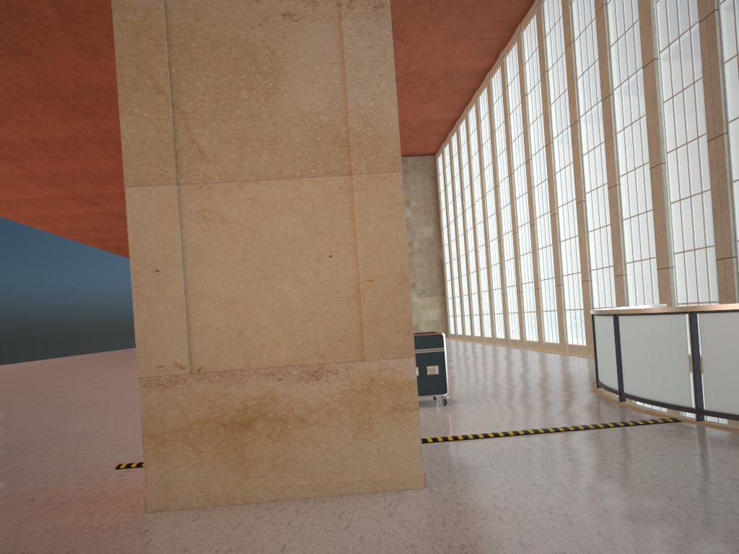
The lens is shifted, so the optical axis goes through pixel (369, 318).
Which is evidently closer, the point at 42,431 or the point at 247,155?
the point at 247,155

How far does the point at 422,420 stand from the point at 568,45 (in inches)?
910

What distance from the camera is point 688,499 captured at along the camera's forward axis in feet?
19.7

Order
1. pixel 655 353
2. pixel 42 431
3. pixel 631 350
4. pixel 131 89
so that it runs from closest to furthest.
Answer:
pixel 131 89 < pixel 655 353 < pixel 631 350 < pixel 42 431

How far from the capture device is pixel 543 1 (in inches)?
1227

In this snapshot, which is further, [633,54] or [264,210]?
[633,54]

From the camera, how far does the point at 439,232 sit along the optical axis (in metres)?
61.6

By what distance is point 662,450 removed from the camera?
8038 mm

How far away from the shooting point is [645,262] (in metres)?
23.2

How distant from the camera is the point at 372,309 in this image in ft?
23.2

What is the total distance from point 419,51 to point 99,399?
27.5m

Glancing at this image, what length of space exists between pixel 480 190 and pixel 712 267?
27.8 m

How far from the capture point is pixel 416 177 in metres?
61.5

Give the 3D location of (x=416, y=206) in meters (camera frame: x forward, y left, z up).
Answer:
(61.52, -4.55, 10.81)

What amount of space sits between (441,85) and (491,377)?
3025 centimetres

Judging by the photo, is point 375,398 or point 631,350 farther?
point 631,350

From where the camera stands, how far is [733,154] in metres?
17.9

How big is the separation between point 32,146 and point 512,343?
39.7 m

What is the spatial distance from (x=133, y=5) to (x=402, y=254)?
13.0 feet

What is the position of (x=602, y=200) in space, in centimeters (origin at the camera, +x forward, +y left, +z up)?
(2632, -962, 489)

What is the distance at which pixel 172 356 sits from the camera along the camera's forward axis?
6.92 metres

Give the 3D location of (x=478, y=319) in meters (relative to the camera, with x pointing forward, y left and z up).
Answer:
(49.28, -8.44, -0.08)

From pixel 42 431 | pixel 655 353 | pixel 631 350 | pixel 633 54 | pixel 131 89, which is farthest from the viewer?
pixel 633 54
